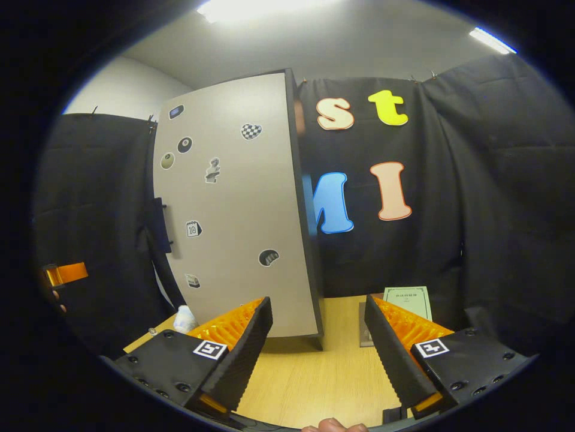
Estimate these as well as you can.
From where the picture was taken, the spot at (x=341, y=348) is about 447mm away.
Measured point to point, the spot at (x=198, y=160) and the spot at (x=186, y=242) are 221mm apart.
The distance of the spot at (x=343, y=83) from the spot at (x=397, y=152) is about 640mm.
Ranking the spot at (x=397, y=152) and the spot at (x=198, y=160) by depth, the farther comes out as the spot at (x=397, y=152).
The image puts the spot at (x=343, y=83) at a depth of 906mm.
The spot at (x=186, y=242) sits 426mm from the camera.
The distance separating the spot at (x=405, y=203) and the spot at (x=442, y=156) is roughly 381mm.
